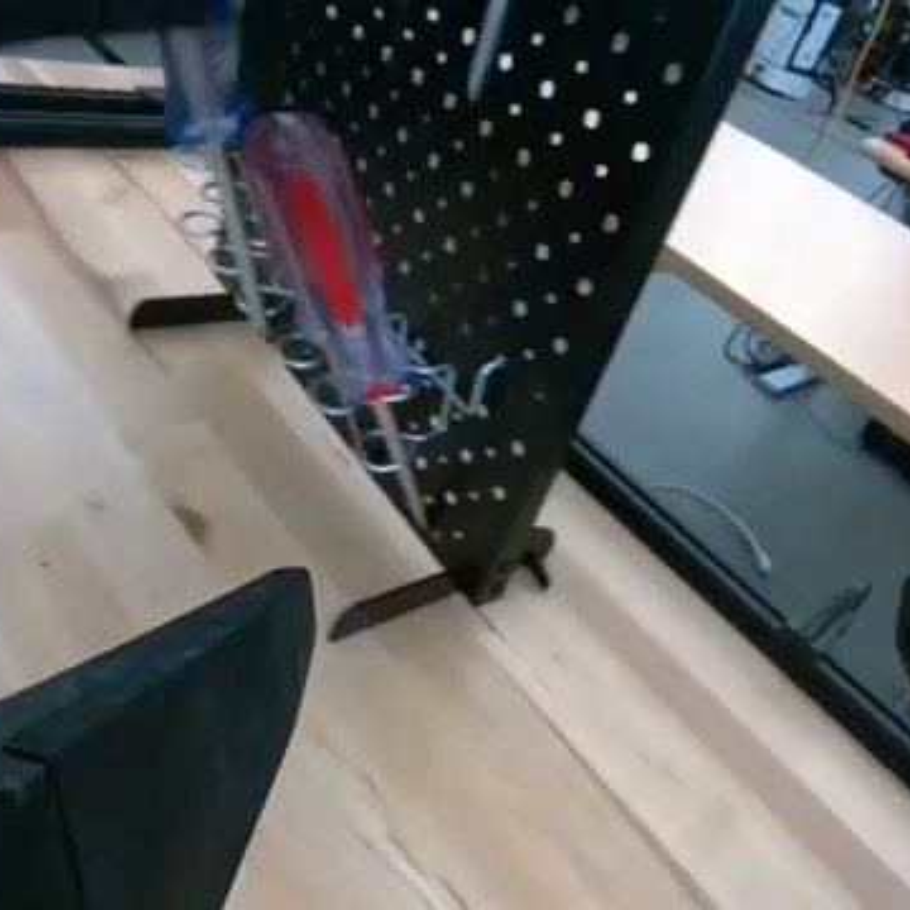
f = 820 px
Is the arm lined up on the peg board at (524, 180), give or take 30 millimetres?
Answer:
no
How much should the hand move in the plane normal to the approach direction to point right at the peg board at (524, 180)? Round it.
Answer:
left by 1 centimetre, up by 5 centimetres
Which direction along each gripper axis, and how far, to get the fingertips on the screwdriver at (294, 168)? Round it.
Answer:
left by 9 centimetres, up by 5 centimetres, forward by 19 centimetres
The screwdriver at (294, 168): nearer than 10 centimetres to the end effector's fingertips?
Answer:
no
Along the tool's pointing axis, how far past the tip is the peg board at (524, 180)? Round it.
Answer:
23 centimetres
